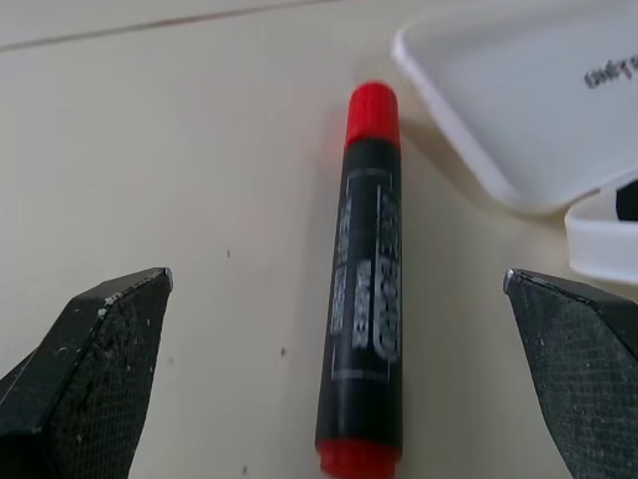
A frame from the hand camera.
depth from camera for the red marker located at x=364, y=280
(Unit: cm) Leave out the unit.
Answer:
12.7
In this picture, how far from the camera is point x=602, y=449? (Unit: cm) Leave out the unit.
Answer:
7.1
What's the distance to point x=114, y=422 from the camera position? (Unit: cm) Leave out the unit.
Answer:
6.9
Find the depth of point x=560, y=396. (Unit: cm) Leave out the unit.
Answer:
8.3
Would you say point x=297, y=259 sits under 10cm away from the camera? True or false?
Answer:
false
